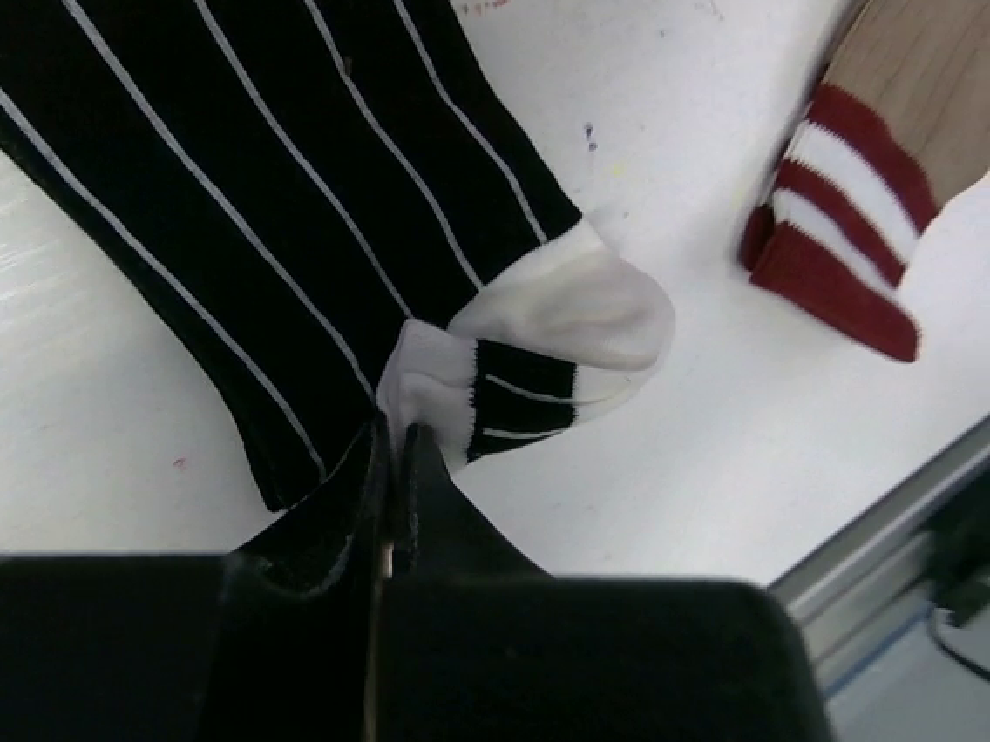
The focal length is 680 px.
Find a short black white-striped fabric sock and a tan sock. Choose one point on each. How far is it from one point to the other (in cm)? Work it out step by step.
Short black white-striped fabric sock: at (264, 115), depth ≈ 12.4 cm
Tan sock: at (891, 141), depth ≈ 19.3 cm
Difference in the image plane ≈ 16.3 cm
Depth difference = 19.3 - 12.4 = 6.9 cm
Total distance = √(difference in the image plane² + depth difference²) = √(16.3² + 6.9²) = 17.7 cm
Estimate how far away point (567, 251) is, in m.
0.16
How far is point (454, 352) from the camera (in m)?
0.15
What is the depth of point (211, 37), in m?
0.12
